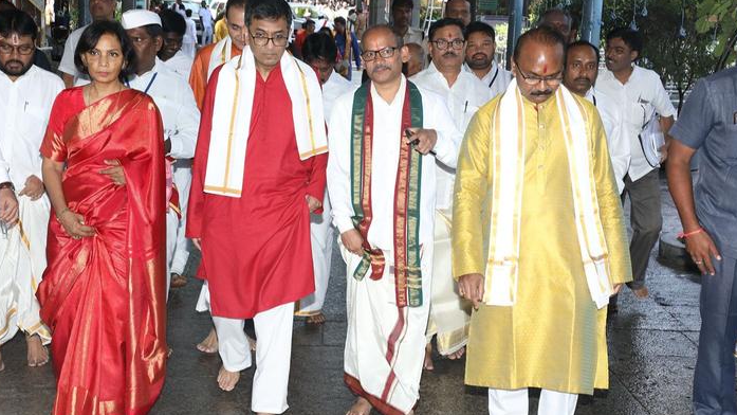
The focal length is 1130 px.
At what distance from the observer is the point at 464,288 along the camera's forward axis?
4491 mm

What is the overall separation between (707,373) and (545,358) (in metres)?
0.98

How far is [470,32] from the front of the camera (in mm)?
7158

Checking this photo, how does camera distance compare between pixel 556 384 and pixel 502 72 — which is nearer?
pixel 556 384

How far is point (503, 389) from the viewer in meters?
4.52

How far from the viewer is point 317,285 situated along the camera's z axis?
695cm

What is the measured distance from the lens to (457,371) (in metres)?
6.32

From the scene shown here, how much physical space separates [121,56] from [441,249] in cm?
215

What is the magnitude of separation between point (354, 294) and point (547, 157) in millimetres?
1231

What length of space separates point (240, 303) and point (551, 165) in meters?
1.65

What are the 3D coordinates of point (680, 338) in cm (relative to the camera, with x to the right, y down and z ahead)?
(196, 82, 708)

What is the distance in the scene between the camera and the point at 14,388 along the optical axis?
5.68 m

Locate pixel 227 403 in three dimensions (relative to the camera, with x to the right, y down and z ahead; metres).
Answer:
(-0.70, 0.97, 5.59)

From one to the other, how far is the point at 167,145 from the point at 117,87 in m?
0.89

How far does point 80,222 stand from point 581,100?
2.26 metres

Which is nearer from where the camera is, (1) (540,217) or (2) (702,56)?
(1) (540,217)

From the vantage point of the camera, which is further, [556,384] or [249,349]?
[249,349]

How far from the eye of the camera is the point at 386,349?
5.17 m

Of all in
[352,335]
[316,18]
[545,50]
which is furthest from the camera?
[316,18]

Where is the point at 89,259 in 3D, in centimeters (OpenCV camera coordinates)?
(-126, 24, 507)

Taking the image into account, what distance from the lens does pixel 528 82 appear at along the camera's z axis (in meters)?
4.45

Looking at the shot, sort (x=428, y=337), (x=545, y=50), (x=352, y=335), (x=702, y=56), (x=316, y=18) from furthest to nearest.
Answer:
(x=316, y=18)
(x=702, y=56)
(x=428, y=337)
(x=352, y=335)
(x=545, y=50)

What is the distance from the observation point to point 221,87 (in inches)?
206
